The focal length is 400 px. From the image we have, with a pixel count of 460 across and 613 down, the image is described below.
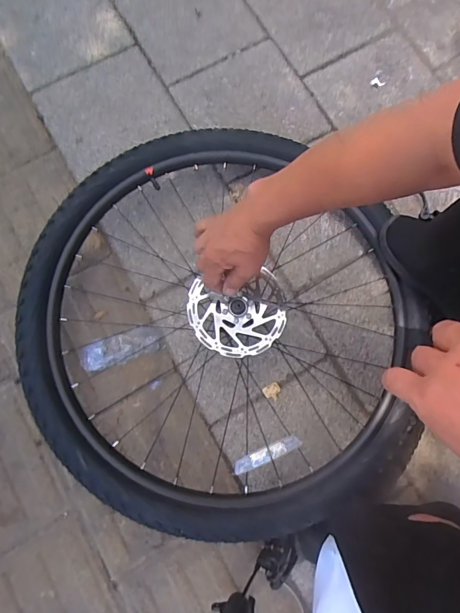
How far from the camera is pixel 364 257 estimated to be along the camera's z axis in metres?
0.744

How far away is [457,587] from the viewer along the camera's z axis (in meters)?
0.328

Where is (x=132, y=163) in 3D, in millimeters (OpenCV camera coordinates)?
(-166, -244, 677)

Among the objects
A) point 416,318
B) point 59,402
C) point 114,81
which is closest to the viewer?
point 59,402

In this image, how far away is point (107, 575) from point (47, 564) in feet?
0.314

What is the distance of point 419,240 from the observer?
637mm

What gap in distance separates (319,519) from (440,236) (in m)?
0.463

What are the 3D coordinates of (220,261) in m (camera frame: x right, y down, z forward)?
(-0.012, -0.061, 0.537)

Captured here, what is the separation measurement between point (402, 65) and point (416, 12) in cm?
13.6

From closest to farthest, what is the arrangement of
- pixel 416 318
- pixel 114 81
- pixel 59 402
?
pixel 59 402, pixel 416 318, pixel 114 81

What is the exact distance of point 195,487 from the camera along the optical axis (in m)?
0.651

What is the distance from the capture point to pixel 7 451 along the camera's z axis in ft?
2.193

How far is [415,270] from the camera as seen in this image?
0.665 meters

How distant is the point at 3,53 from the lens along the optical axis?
2.584 feet

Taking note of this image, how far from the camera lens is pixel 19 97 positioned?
0.778 m

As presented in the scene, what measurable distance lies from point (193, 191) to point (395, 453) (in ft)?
1.891

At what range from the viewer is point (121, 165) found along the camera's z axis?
2.207 ft

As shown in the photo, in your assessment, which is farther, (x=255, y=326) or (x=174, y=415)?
(x=174, y=415)

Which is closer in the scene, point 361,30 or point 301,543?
point 301,543

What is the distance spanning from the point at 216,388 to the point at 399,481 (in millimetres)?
345

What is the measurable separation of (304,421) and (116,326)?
14.58 inches

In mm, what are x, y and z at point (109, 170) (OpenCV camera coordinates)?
(-203, -229, 667)
